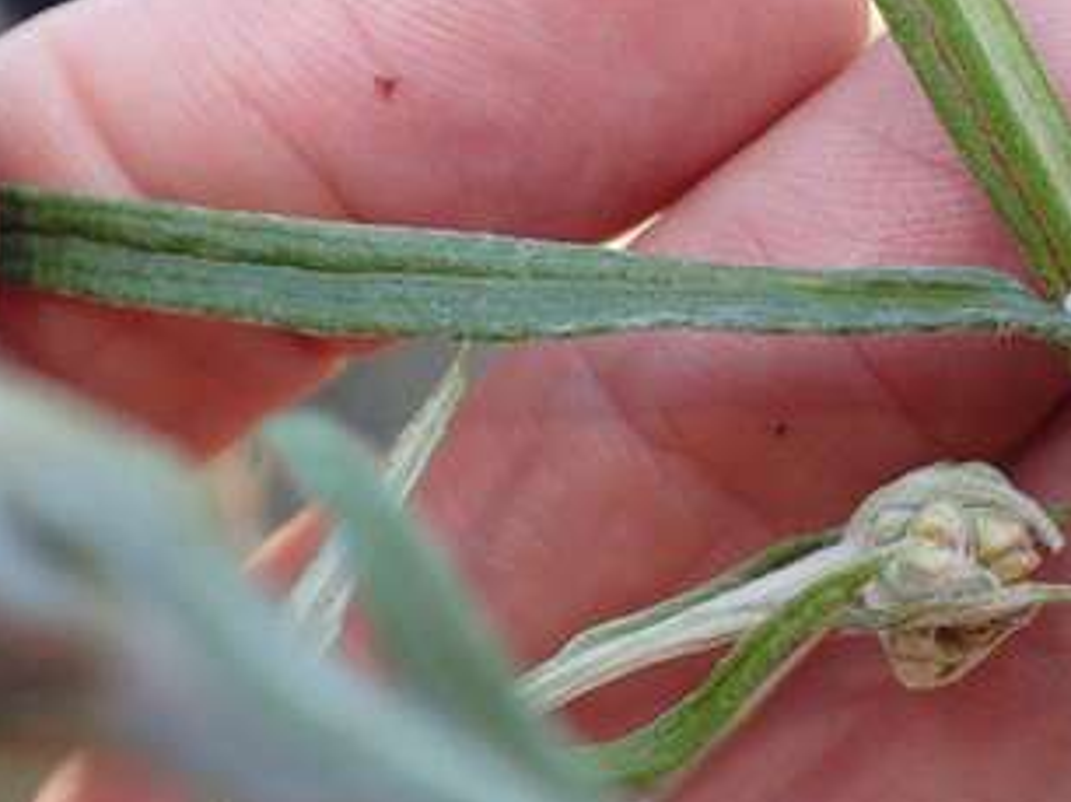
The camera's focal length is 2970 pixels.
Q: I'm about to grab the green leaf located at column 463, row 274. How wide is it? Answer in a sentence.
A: The width across the green leaf located at column 463, row 274 works out to 0.3in.
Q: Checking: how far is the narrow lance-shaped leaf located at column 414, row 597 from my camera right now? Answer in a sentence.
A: The distance from the camera to the narrow lance-shaped leaf located at column 414, row 597 comes out to 4.8in.
